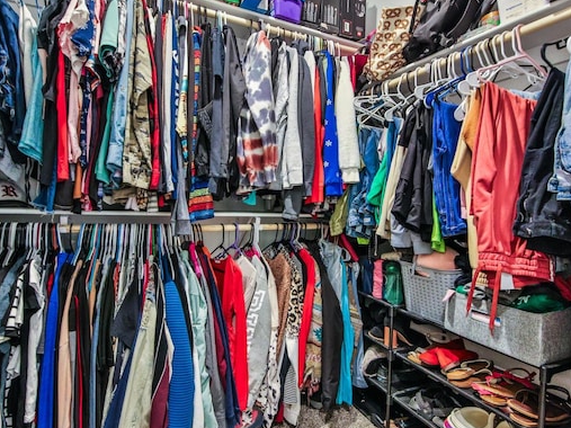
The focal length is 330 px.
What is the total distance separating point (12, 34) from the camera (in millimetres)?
1142

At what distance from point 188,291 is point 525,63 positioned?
5.70 feet

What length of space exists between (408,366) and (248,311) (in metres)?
0.97

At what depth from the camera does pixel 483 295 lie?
1255 millimetres

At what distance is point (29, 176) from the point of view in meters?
1.23

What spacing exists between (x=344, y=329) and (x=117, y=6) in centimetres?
180

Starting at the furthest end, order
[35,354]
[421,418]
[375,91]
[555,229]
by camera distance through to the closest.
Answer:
[375,91], [421,418], [35,354], [555,229]

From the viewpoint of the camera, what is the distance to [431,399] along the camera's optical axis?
5.21ft

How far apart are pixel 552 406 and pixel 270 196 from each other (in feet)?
4.57

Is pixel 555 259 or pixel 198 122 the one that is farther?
pixel 198 122

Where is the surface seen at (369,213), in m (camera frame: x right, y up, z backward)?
(0.42, 0.00, -1.67)

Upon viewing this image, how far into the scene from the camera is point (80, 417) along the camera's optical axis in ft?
4.12

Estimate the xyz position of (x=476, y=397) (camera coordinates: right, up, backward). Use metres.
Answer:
(0.72, -0.69, -1.30)

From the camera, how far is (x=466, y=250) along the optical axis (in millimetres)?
1378

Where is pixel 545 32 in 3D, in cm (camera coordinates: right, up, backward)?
(98, 69, -129)

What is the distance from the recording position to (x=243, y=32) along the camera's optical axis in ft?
6.25

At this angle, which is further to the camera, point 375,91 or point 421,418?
point 375,91

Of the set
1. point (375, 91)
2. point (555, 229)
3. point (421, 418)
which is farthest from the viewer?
point (375, 91)

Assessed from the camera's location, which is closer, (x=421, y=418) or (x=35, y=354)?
(x=35, y=354)

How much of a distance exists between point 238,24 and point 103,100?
32.3 inches

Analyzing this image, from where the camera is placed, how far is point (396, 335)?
172cm

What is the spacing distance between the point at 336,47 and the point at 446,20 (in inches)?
23.8

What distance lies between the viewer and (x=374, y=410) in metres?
1.87
